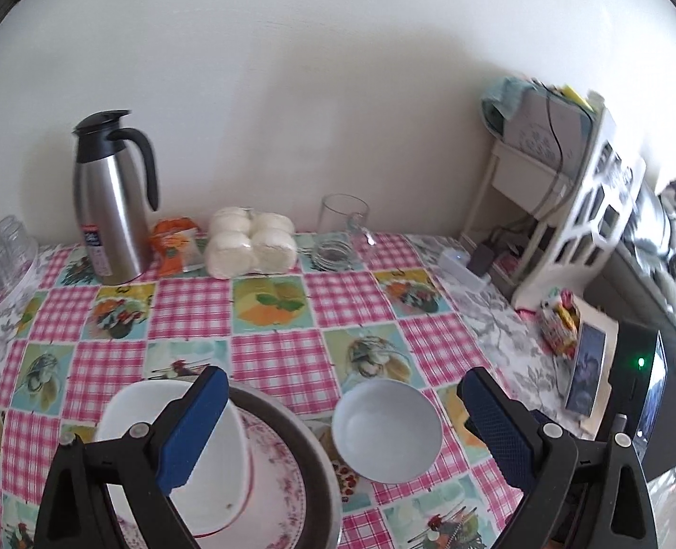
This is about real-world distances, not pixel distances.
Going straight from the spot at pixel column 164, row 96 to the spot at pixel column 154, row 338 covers 40.9 cm.
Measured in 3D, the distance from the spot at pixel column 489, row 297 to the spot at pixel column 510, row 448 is 53.7 cm.
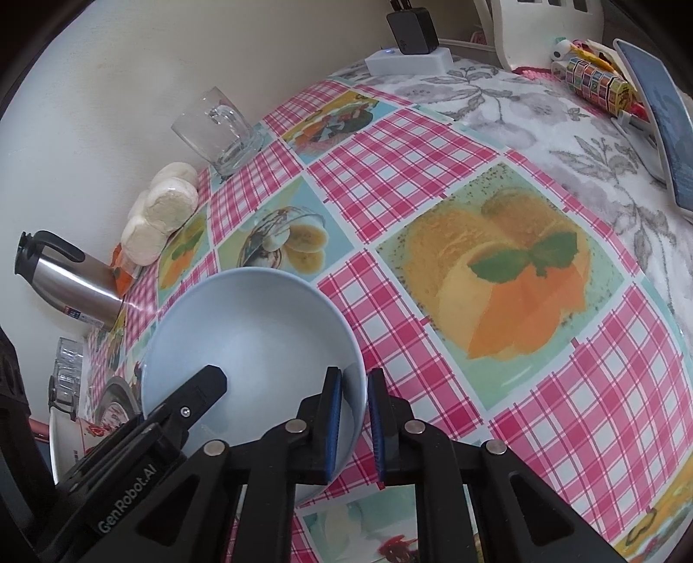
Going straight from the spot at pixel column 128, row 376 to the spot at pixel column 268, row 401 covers 29.4 cm.
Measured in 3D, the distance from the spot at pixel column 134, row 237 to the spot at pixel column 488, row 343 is 42.6 cm.
